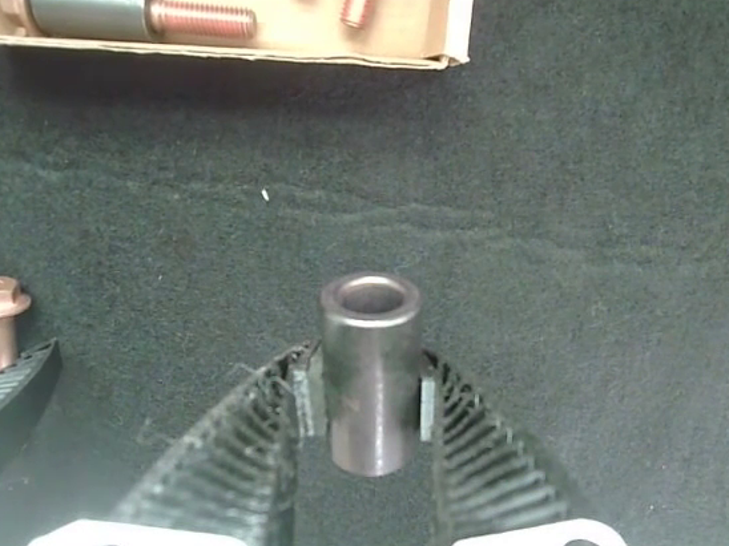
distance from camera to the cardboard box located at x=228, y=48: 7.1 in
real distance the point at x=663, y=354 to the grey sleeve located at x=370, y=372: 6.3 in
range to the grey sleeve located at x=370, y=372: 4.5 in
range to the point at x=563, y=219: 8.6 in
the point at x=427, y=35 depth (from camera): 7.6 in
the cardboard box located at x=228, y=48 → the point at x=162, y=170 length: 2.4 in
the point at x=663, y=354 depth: 9.0 in
